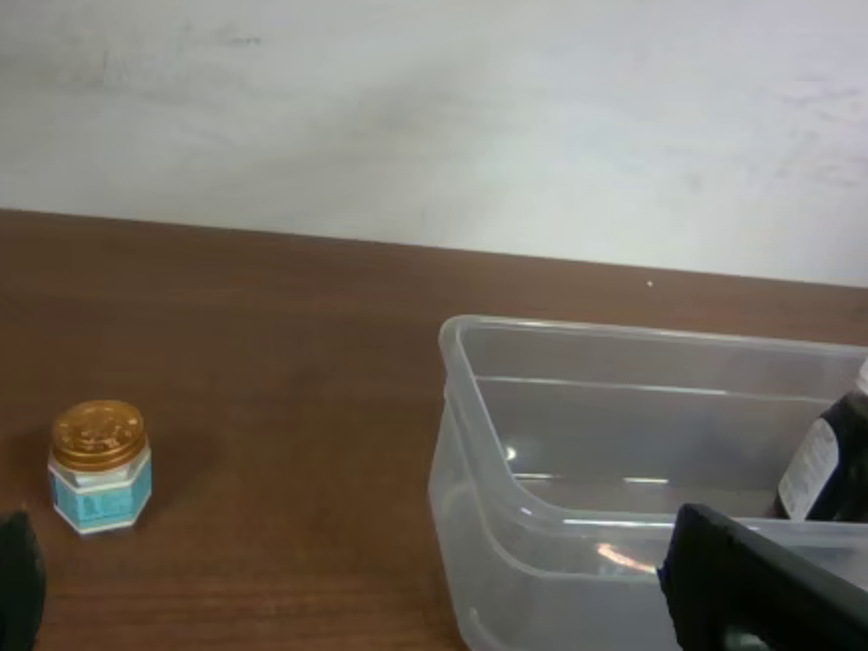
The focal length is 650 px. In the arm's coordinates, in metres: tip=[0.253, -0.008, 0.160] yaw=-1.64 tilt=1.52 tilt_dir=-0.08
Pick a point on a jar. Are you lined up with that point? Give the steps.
Jar: at (100, 458)
Spot straight below the gripper: below the image
Error right in the image ≈ -0.093 m
Error up in the image ≈ 0.143 m
Image right, in the arm's axes = (cos(yaw), sin(yaw)) = (cos(-1.64), sin(-1.64)) = (-0.069, -0.998)
Image up, in the arm's axes = (-sin(yaw), cos(yaw)) = (0.998, -0.069)
Move = error right * image right + error up * image up = -0.093 * (-0.069, -0.998) + 0.143 * (0.998, -0.069) = (0.149, 0.083) m
Goal = tip + move = (0.253, -0.008) + (0.149, 0.083) = (0.402, 0.075) m
Distance to move = sqrt(0.149^2 + 0.083^2) = 0.171 m
Lined up (within 0.02 m)? 0.171 >= 0.02, so no
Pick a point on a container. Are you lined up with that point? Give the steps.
Container: at (612, 423)
Spot straight below the gripper: below the image
Error right in the image ≈ 0.156 m
Error up in the image ≈ 0.210 m
Image right, in the arm's axes = (cos(yaw), sin(yaw)) = (cos(-1.64), sin(-1.64)) = (-0.069, -0.998)
Image up, in the arm's axes = (-sin(yaw), cos(yaw)) = (0.998, -0.069)
Move = error right * image right + error up * image up = 0.156 * (-0.069, -0.998) + 0.210 * (0.998, -0.069) = (0.199, -0.170) m
Goal = tip + move = (0.253, -0.008) + (0.199, -0.170) = (0.452, -0.178) m
Distance to move = sqrt(0.199^2 + (-0.170)^2) = 0.262 m
Lined up (within 0.02 m)? 0.262 >= 0.02, so no
